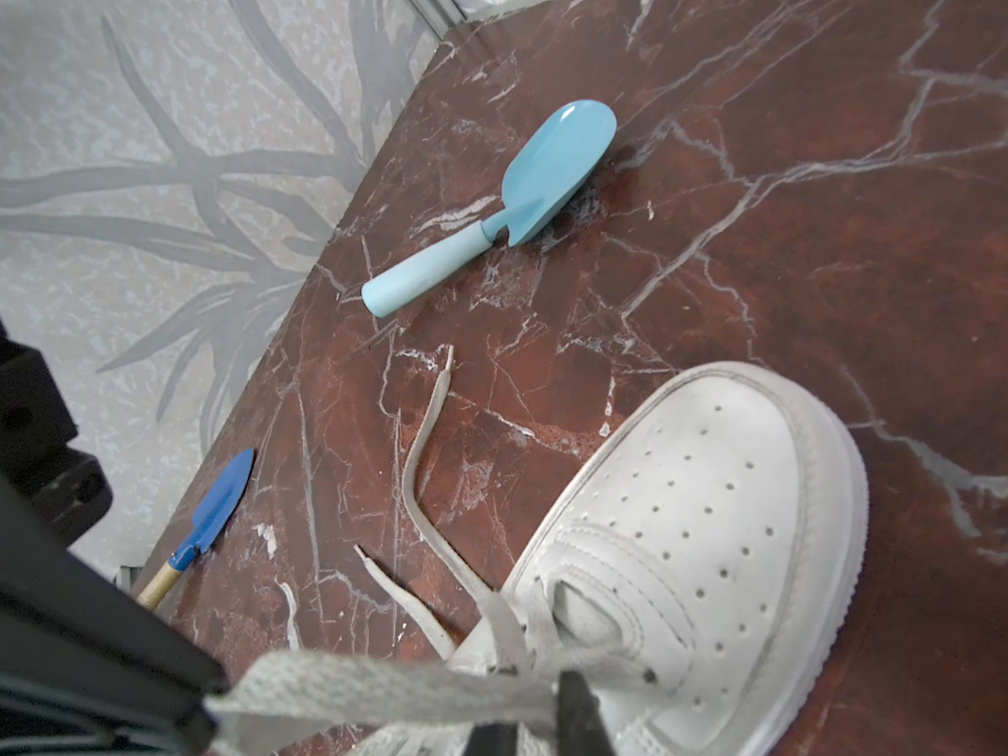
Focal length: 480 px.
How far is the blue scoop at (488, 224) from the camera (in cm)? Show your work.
Physical size ~ 19.2 cm
Endpoints: (389, 314), (612, 112)
Size in pixels = sqrt((612 - 389)**2 + (314 - 112)**2) = 301 px
Depth = focal length * physical size / size in pixels = 480 * 19.2 / 301 = 30.6 cm
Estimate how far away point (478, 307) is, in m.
0.31
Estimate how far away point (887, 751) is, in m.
0.13
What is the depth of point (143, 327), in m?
0.51
